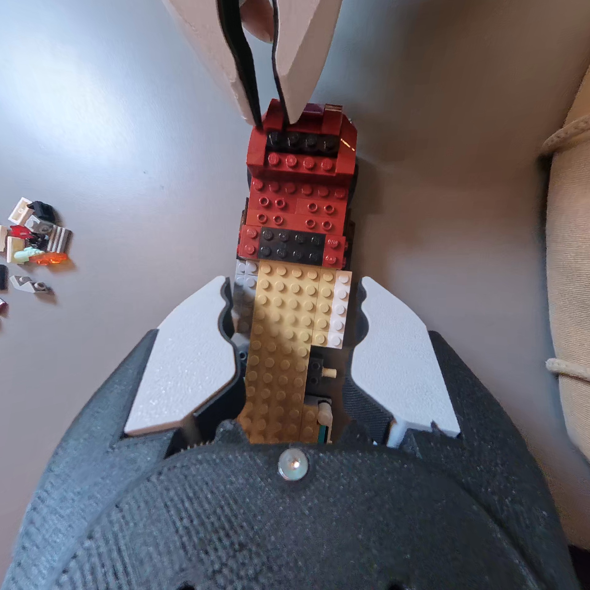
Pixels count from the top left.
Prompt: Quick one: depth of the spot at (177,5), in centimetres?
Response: 8.0 centimetres.

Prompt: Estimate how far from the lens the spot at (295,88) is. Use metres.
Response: The camera is 0.095 metres from the spot at (295,88).

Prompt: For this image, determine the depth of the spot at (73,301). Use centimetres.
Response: The camera is 15.5 centimetres from the spot at (73,301).

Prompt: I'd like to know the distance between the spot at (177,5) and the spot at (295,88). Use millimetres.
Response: Looks like 43 millimetres.

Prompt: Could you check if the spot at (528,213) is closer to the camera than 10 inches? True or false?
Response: True

